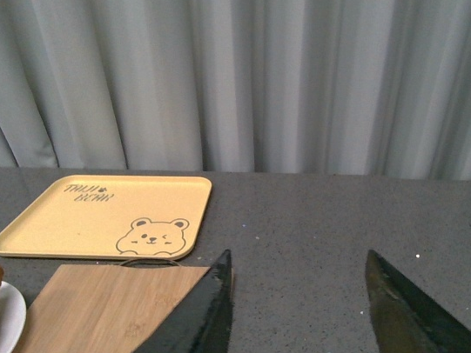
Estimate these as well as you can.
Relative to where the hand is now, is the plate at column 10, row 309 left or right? left
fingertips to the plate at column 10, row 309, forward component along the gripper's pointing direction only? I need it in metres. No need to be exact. 0.19
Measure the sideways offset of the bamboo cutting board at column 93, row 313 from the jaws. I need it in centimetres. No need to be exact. 21 left
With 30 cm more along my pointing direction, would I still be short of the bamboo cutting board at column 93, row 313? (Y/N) N
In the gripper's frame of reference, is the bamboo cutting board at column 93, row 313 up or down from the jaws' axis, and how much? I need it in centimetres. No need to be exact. 27 down
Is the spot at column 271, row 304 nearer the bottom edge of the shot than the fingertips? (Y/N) Y
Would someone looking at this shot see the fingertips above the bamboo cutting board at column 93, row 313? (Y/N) Y
